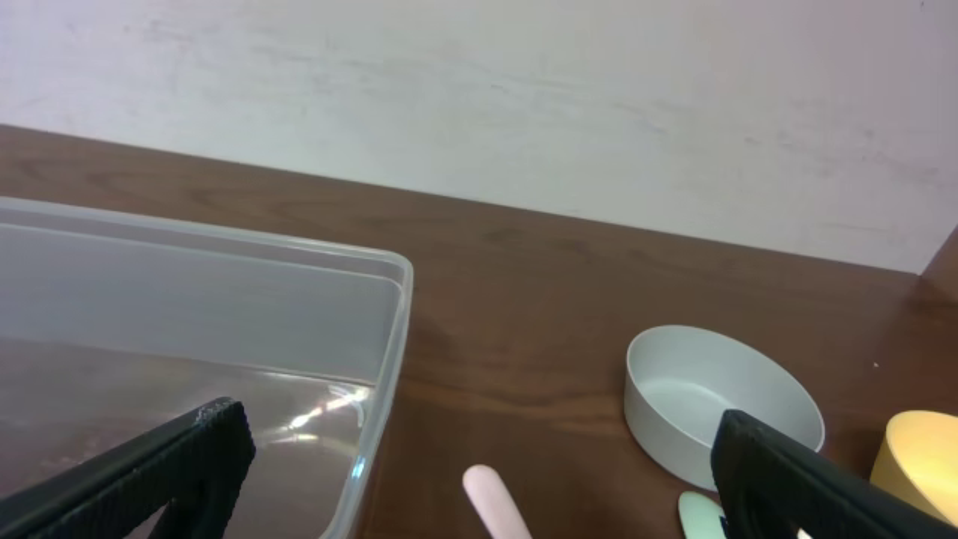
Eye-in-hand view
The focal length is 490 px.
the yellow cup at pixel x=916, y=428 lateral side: right
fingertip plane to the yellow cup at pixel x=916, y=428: 6.6 inches
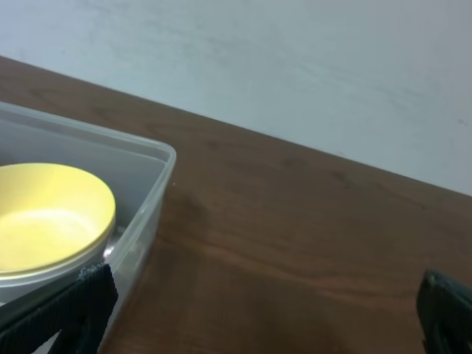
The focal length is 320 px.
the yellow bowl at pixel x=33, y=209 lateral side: left
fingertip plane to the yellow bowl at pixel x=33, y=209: 6.5 inches
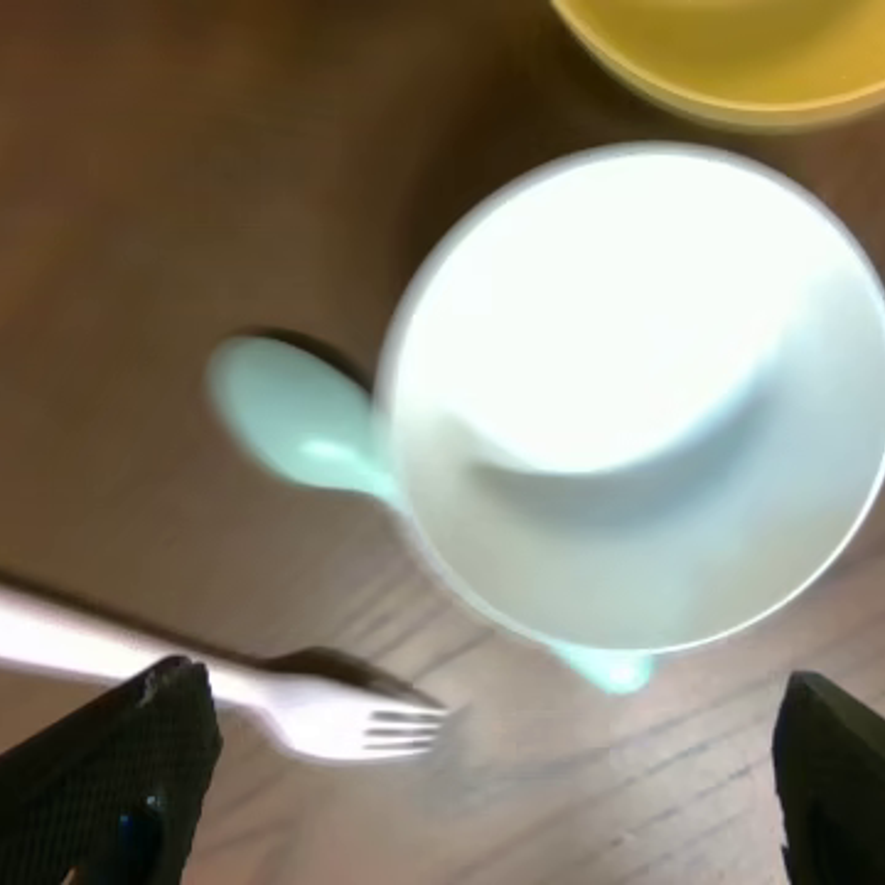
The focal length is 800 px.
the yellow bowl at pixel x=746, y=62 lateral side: right
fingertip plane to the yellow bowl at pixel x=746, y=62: 5.7 inches
